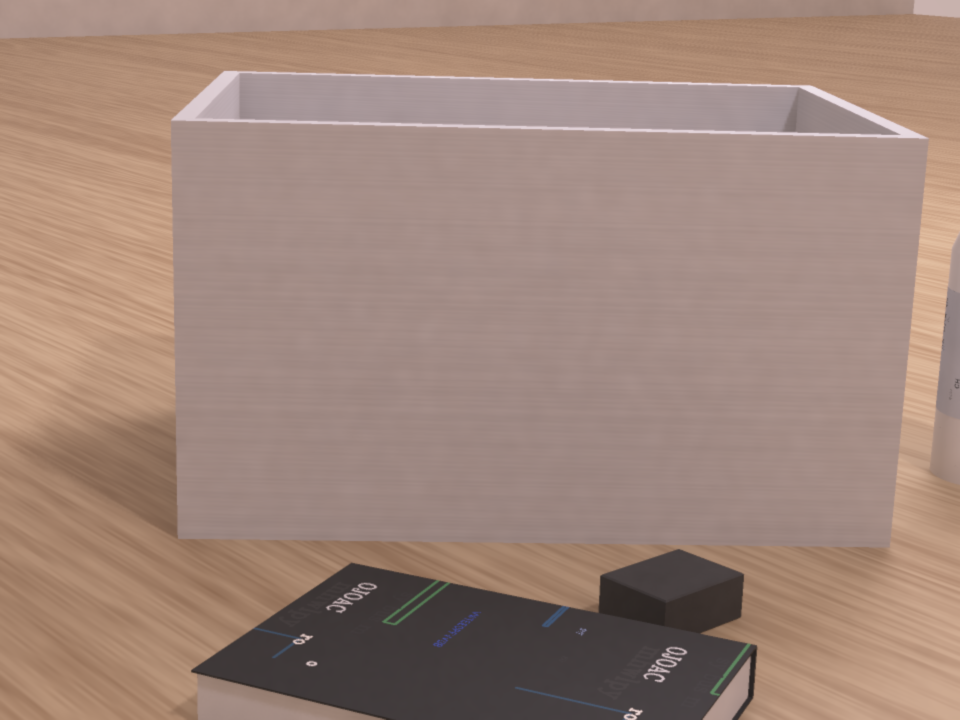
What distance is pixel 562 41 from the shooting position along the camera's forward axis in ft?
14.320

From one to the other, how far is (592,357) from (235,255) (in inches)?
7.49

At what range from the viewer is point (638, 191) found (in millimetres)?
869

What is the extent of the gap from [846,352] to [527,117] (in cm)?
30.5

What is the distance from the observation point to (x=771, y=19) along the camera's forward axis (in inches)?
218.08

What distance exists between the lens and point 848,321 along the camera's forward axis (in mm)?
892

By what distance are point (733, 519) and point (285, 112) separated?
1.311 feet

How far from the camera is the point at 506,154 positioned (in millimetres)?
862

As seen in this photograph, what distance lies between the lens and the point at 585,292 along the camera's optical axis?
882 mm

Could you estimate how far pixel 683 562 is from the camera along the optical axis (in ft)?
2.724

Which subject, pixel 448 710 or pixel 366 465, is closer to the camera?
pixel 448 710

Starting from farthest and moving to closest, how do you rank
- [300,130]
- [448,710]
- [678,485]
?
1. [678,485]
2. [300,130]
3. [448,710]

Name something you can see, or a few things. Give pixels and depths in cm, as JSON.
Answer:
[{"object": "block", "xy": [674, 592], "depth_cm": 79.3}]

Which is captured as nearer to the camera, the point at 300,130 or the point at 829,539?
the point at 300,130

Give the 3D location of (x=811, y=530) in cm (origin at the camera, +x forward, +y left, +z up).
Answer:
(92.0, -17.7, -9.1)

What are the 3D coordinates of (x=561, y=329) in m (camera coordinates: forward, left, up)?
(0.886, -0.042, 0.016)

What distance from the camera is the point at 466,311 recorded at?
88.2cm

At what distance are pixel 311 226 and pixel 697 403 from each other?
0.220m
